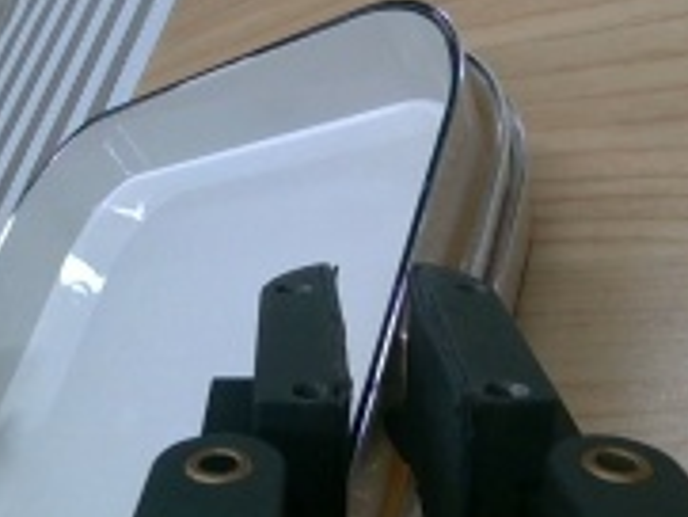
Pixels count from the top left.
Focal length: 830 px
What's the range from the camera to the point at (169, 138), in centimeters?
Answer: Looks like 21.1 centimeters.
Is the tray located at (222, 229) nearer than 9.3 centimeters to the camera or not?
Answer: Nope.
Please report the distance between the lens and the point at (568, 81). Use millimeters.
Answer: That's 163 millimeters.
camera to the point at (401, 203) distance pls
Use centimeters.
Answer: The camera is 16.4 centimeters from the point at (401, 203).
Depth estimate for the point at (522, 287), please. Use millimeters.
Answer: It's about 146 millimeters away.
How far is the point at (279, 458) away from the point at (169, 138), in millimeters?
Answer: Roughly 156 millimeters.
